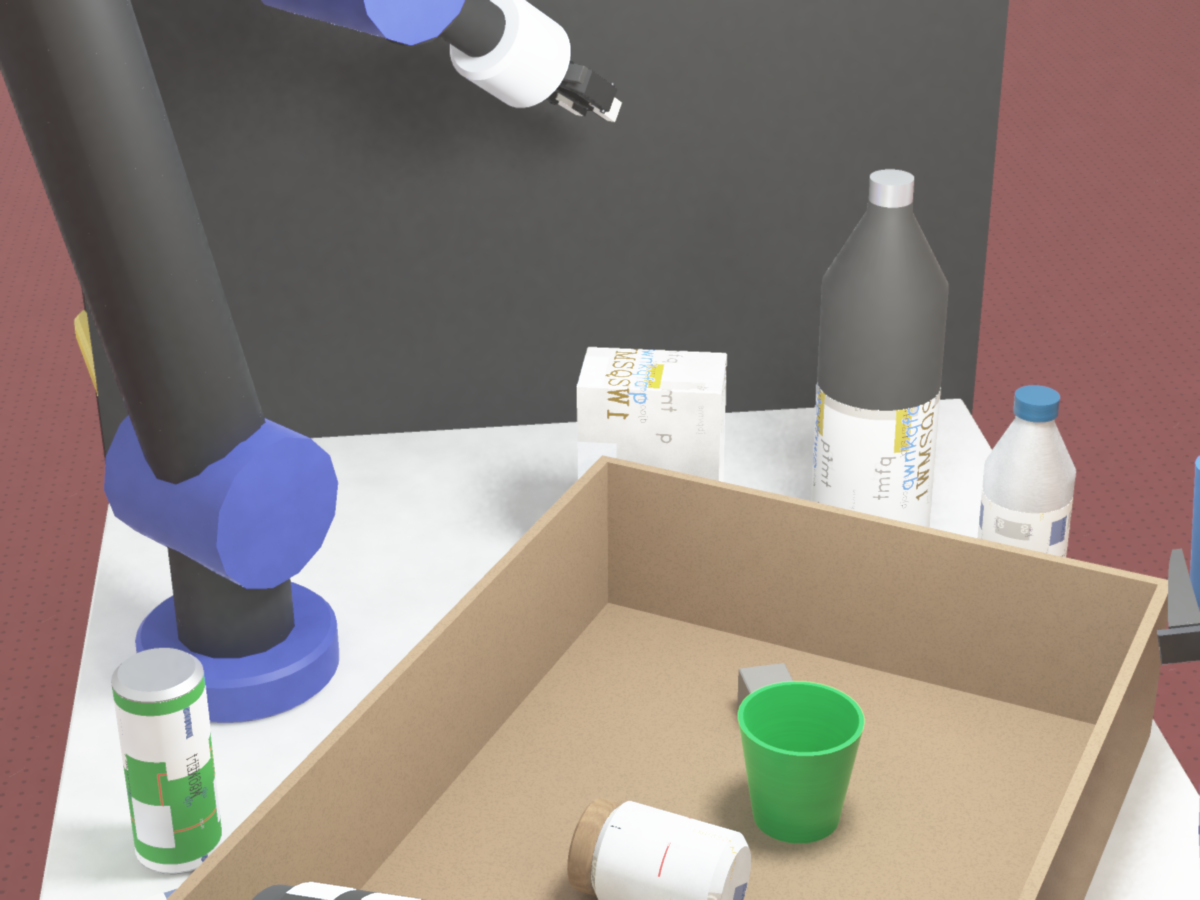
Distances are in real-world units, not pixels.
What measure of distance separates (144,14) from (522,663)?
0.58 m

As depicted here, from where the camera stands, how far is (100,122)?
117.2 centimetres

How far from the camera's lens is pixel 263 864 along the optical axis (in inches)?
44.47

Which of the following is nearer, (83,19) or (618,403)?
(83,19)

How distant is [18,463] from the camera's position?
317.1 cm

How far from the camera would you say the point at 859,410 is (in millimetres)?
1458

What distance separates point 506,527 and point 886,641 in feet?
1.11

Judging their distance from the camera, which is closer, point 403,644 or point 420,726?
point 420,726

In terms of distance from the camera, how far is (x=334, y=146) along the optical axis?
5.359 feet

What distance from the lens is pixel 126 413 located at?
67.75 inches

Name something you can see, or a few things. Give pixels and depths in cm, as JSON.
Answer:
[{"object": "can", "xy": [167, 759], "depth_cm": 121.6}, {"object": "cup", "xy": [799, 780], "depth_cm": 124.5}]

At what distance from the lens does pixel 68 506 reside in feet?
10.02

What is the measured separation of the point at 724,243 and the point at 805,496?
0.22 m

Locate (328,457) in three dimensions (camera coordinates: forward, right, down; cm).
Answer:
(137.2, -17.9, 0.5)

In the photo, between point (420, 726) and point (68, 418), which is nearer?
point (420, 726)

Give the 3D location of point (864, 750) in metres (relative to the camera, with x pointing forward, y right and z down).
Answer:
(1.361, 0.173, 0.196)

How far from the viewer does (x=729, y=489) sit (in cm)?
142.9

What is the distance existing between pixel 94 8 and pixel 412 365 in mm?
627
